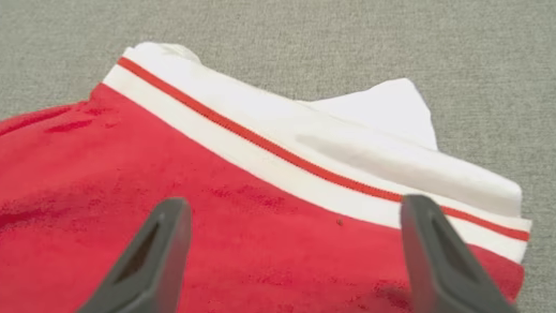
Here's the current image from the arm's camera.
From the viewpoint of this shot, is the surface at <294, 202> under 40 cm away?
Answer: Yes
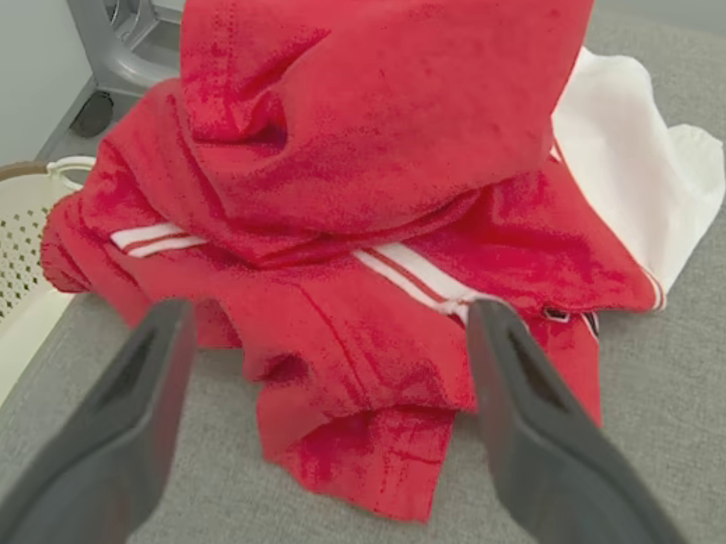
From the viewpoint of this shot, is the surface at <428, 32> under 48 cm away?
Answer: Yes
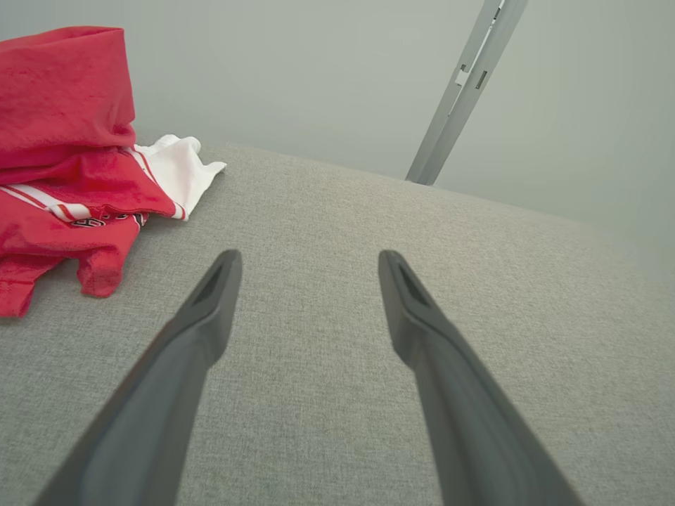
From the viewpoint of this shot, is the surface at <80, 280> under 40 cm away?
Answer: Yes
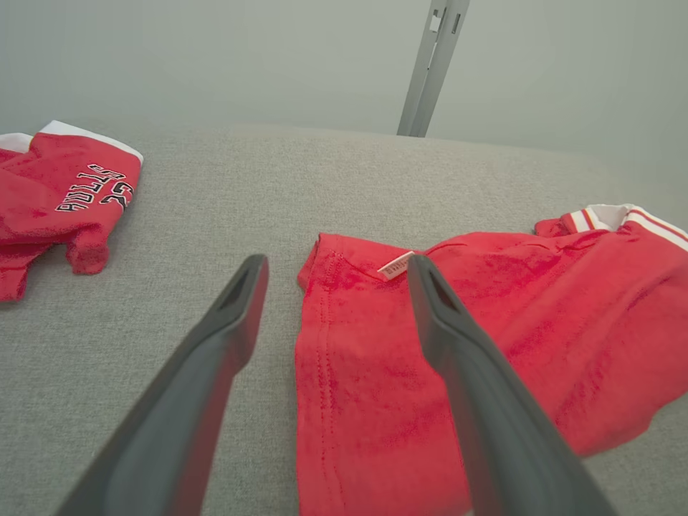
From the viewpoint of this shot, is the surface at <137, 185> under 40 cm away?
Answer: Yes
